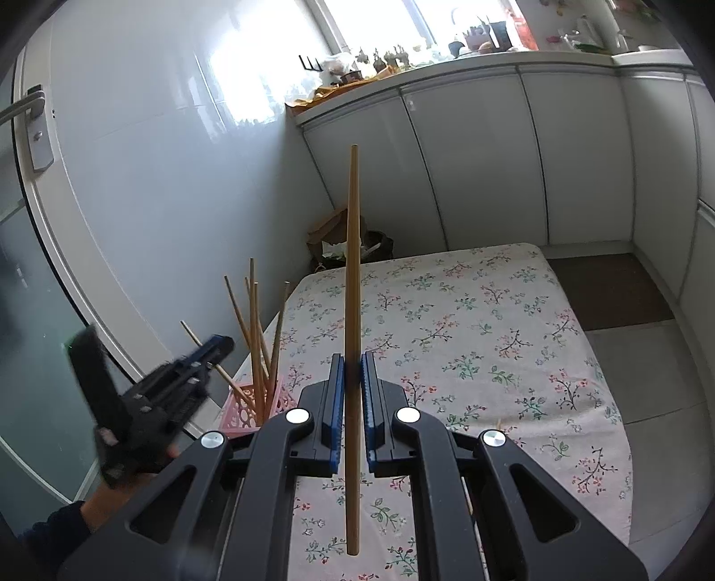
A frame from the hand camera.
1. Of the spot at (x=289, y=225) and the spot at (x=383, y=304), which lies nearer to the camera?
the spot at (x=383, y=304)
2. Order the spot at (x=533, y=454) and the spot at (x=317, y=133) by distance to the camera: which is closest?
the spot at (x=533, y=454)
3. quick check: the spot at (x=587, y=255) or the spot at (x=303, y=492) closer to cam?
the spot at (x=303, y=492)
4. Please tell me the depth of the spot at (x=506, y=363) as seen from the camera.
315mm
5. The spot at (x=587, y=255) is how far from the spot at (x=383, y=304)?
897mm
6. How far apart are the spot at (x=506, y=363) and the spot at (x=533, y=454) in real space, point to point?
134mm
